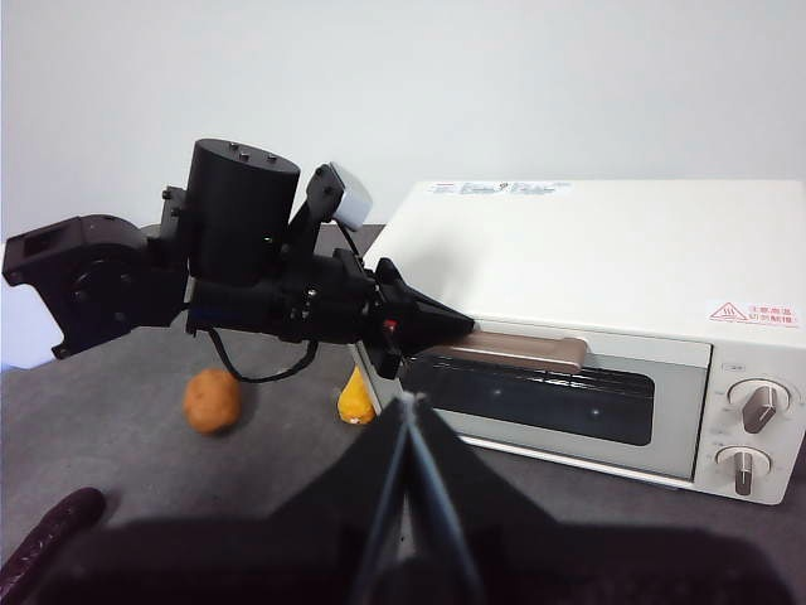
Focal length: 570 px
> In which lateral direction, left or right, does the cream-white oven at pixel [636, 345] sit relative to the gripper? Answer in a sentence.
To center on the cream-white oven at pixel [636, 345], the arm must translate right.
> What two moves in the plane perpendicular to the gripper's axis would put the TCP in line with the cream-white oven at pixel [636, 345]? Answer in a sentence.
The alignment correction needed for the cream-white oven at pixel [636, 345] in gripper coordinates is 0.158m right and 0.102m down.
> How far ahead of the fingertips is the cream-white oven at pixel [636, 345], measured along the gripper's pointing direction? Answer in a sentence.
The cream-white oven at pixel [636, 345] lies ahead of the gripper tips, along the gripper axis, by 0.245m.
